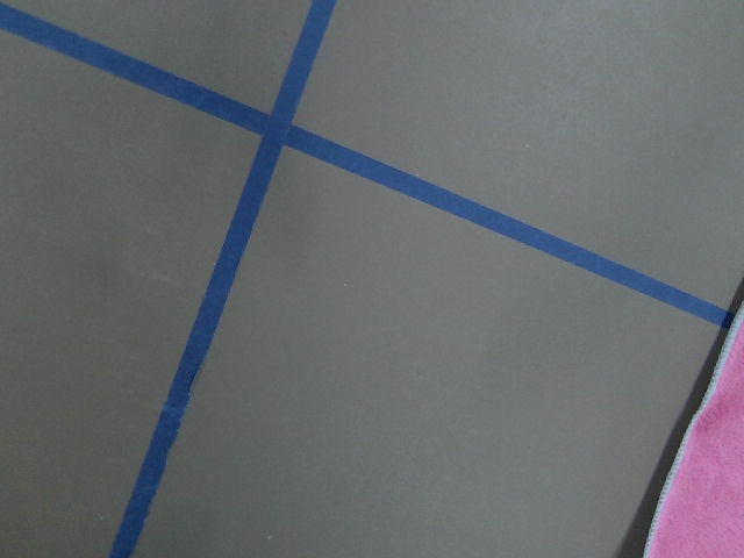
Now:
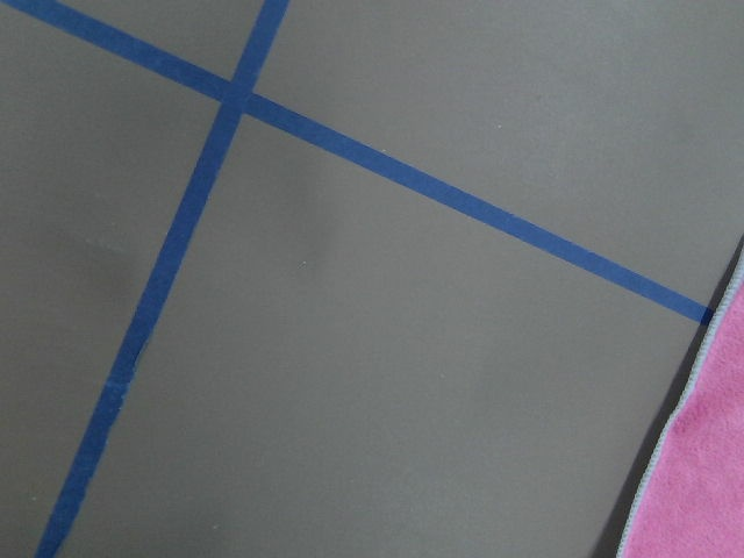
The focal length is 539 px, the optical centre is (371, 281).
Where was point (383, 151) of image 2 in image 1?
[416, 175]
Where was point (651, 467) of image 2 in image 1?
[676, 465]
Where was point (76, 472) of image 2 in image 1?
[138, 492]
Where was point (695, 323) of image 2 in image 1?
[716, 326]
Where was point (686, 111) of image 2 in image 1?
[706, 121]
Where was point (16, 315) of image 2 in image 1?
[78, 347]
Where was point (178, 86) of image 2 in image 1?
[221, 122]
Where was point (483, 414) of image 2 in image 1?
[516, 421]
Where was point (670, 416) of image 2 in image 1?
[693, 416]
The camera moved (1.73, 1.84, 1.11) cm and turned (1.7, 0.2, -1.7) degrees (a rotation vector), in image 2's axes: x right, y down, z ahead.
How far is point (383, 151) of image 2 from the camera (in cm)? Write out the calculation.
In image 1: (416, 175)
Lens distortion: small
Corrected for the turn = (416, 175) rotated by (-1.7, -0.2, 1.7) degrees = (417, 193)
Disparity in y = 193 - 151 = 42 px
Pixels from centre = 193 - 281 = -88 px
Depth = (focal length * move down - pixels from centre * move ahead) / disparity = (539 * 1.84 - (-88) * 1.11) / 42 = (991.76 - (-97.68)) / 42 = 1089.44 / 42 = 25.9 cm
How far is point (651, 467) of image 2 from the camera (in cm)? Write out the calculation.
In image 1: (676, 465)
Lens distortion: small
Corrected for the turn = (676, 465) rotated by (-1.7, -0.2, 1.7) degrees = (671, 492)
Disparity in y = 492 - 467 = 25 px
Pixels from centre = 492 - 281 = 211 px
Depth = (focal length * move down - pixels from centre * move ahead) / disparity = (539 * 1.84 - 211 * 1.11) / 25 = (991.76 - 234.21) / 25 = 757.55 / 25 = 30.3 cm
